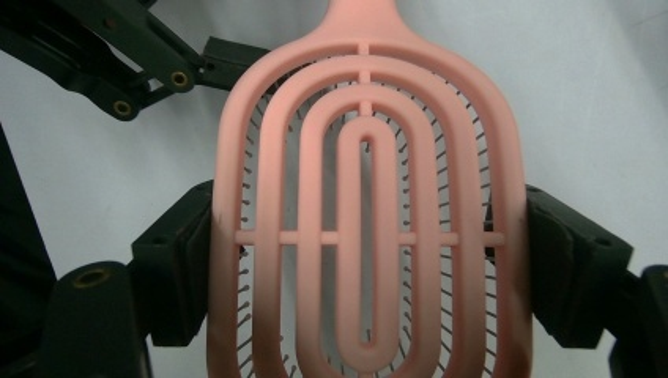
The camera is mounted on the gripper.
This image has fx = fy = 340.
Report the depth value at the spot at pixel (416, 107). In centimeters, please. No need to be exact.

8 centimeters

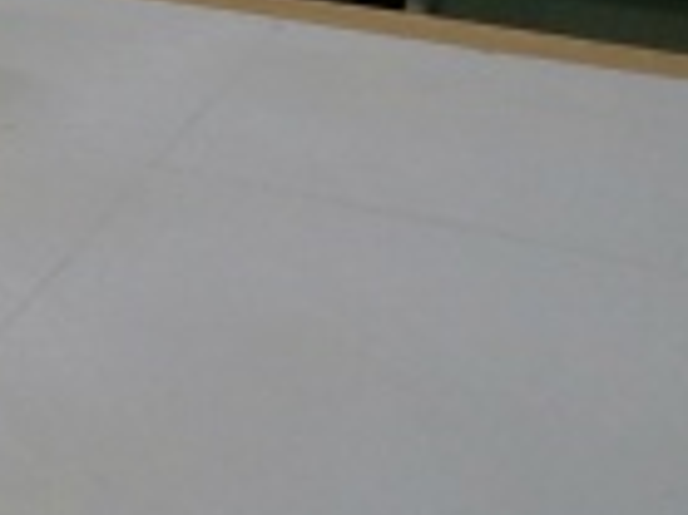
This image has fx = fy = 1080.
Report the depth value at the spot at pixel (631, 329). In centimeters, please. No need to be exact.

26 centimeters

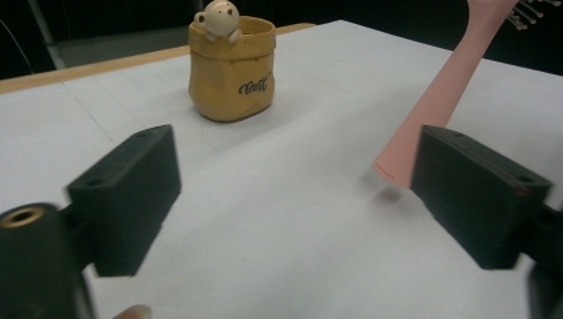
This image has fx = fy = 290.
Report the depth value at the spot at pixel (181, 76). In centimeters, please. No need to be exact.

35 centimeters

